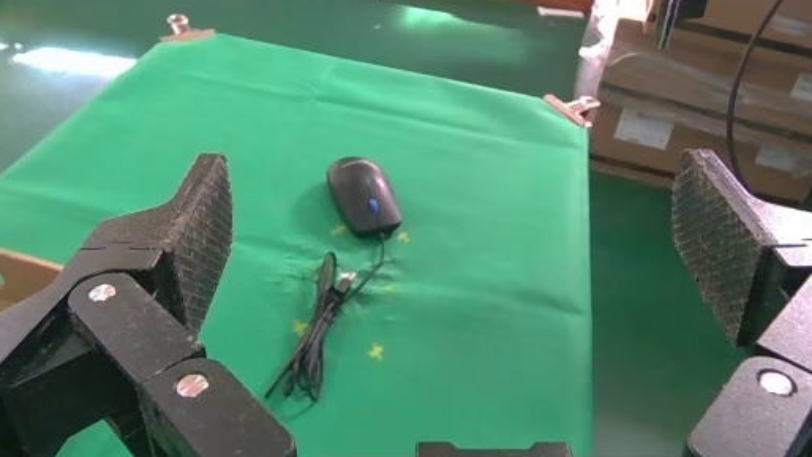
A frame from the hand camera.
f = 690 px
Can the hand, opened 2.8 centimetres, get around the mouse? True or false?
False.
Guess how far the mouse is from the lens. (in centimetres)
Approx. 69.8 centimetres.
